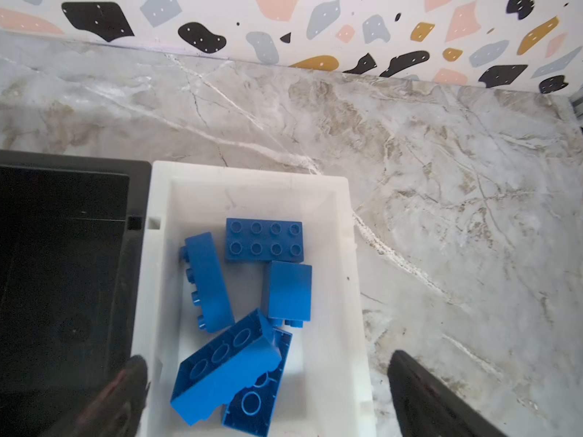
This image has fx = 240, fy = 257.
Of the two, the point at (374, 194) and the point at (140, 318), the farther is the point at (374, 194).
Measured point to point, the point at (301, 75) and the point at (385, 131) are 11.3 centimeters apart.
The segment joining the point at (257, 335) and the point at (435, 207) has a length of 23.9 centimeters.
